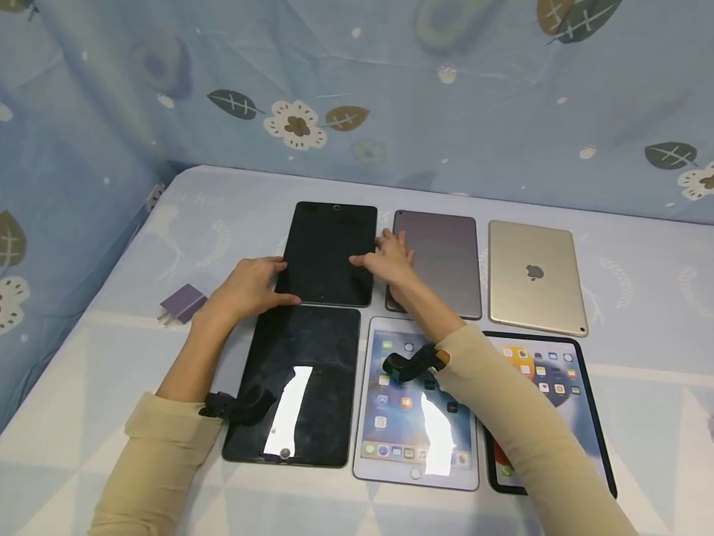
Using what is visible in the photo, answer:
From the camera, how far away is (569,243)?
21.69 inches

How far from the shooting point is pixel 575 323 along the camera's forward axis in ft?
1.544

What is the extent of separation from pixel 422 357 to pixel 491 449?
13.6cm

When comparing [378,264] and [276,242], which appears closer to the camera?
[378,264]

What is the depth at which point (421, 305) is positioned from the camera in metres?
0.393

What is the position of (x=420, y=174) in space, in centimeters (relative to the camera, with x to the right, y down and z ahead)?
(10.6, -17.5, 58.7)

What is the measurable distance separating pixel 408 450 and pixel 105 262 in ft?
1.672

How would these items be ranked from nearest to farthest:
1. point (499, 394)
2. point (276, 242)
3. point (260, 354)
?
point (499, 394), point (260, 354), point (276, 242)

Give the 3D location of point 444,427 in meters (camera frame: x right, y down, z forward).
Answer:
(0.100, 0.201, 0.395)

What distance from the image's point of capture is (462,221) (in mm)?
576

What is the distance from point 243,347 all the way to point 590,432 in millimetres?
423

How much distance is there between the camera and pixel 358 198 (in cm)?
60.3

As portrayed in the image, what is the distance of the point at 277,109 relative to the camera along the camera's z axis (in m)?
0.518

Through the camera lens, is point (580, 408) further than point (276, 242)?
No

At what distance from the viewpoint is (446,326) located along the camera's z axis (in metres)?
0.380

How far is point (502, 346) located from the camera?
45.4cm

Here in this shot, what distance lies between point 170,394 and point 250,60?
0.449 metres

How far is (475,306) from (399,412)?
0.189 meters

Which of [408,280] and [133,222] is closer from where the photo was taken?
[408,280]

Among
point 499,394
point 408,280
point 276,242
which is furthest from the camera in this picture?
point 276,242

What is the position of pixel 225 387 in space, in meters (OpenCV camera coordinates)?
(-0.153, 0.154, 0.414)

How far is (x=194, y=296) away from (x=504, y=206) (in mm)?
514

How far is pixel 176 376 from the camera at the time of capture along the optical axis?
13.81 inches
